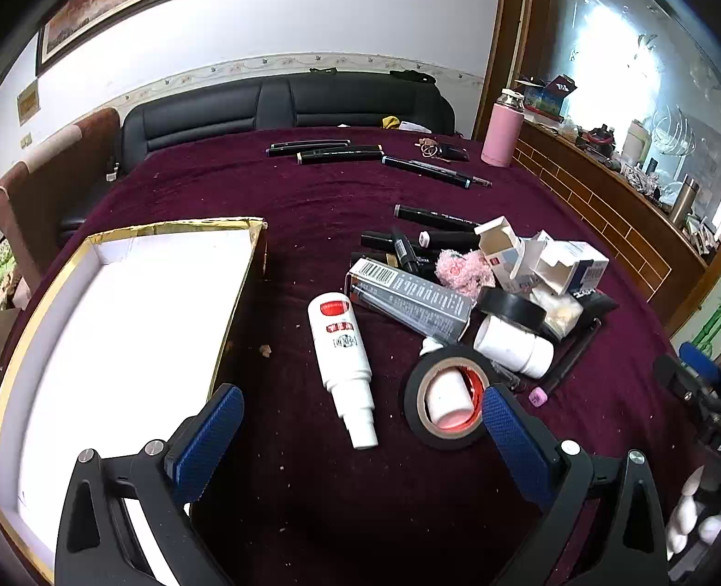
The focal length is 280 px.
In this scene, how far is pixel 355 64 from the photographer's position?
3.838 feet

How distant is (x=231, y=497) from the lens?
11.4 cm

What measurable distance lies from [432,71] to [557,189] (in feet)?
3.33

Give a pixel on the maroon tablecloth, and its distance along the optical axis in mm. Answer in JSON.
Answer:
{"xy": [313, 502], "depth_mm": 120}

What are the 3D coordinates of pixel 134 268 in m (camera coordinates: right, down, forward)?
(-0.212, -0.026, 0.204)

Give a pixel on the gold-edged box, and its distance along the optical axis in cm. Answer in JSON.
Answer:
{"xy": [128, 327], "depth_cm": 17.0}

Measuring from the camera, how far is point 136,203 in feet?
1.03

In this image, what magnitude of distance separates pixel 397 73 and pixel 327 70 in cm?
37.5

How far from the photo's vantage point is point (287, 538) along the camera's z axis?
0.10 m

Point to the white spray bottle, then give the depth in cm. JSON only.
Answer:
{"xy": [344, 359], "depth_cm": 15.5}

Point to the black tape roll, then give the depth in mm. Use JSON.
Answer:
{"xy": [444, 398], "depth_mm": 146}

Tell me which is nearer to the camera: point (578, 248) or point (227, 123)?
point (578, 248)

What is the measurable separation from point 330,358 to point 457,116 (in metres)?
1.79

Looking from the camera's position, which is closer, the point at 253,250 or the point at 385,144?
the point at 253,250

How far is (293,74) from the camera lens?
1.09m

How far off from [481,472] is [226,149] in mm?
597

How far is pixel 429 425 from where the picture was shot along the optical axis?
0.14 m

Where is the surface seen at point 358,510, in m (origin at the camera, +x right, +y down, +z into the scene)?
(-0.001, 0.116, 0.119)

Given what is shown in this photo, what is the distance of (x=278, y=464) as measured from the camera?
0.435 ft

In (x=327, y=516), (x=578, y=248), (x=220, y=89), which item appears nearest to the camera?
(x=327, y=516)

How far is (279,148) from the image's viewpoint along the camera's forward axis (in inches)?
16.68

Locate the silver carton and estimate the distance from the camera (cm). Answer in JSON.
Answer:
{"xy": [412, 299], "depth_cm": 19.3}
